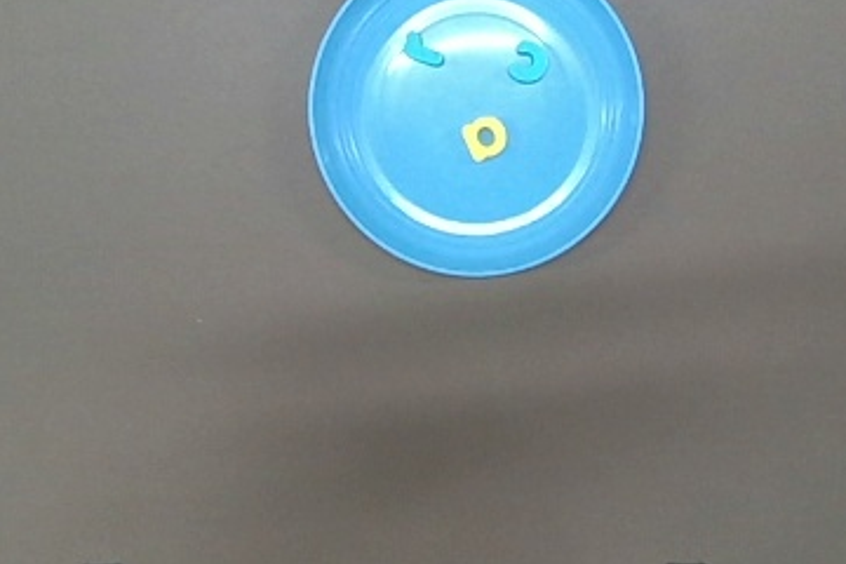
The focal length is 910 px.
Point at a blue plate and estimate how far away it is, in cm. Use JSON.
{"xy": [478, 78], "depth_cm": 55.4}
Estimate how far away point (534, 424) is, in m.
0.588
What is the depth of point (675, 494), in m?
0.594
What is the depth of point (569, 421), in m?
0.587
